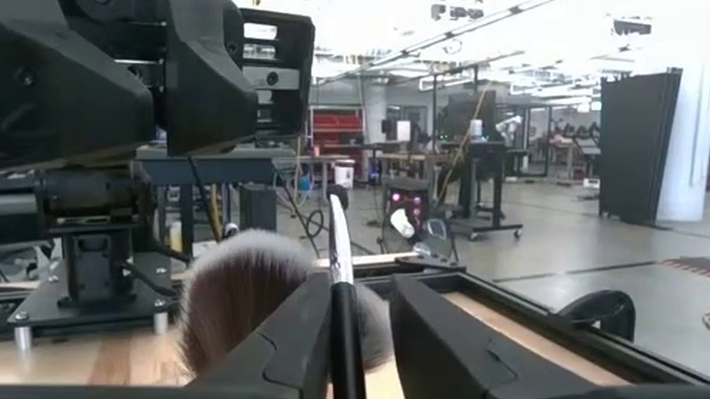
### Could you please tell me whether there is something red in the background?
Yes, there is a red rack or set of shelves in the background.

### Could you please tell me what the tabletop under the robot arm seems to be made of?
Light-coloured wood

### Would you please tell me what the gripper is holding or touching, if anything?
The gripper seems to be holding a slim brush-like tool with a black and silver handle.

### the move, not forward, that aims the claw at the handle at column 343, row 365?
Centering the claw on the handle at column 343, row 365 means moving it 0.5 centimeters to the left and 0.6 centimeters down.

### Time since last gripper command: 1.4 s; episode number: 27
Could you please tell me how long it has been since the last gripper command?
1.4 s

